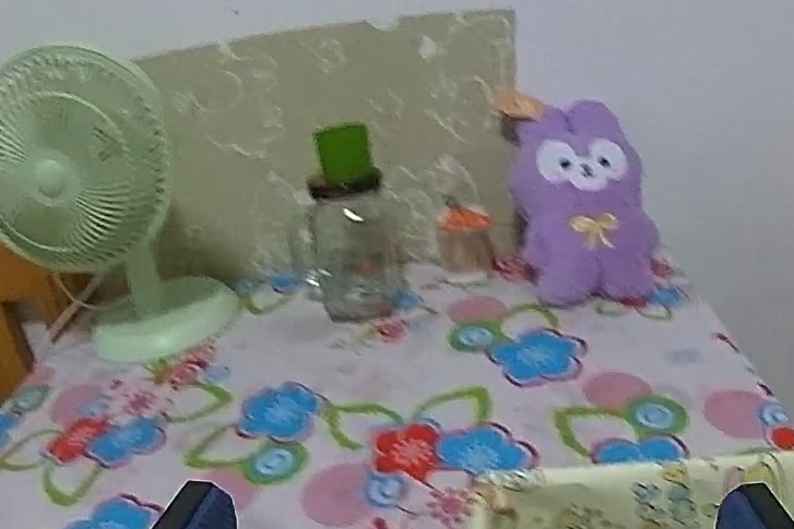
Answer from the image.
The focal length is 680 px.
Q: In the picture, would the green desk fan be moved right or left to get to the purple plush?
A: right
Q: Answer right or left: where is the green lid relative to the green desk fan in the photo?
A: right
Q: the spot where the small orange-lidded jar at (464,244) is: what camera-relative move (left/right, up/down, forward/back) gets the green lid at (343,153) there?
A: right by 110 mm, down by 77 mm, forward by 94 mm
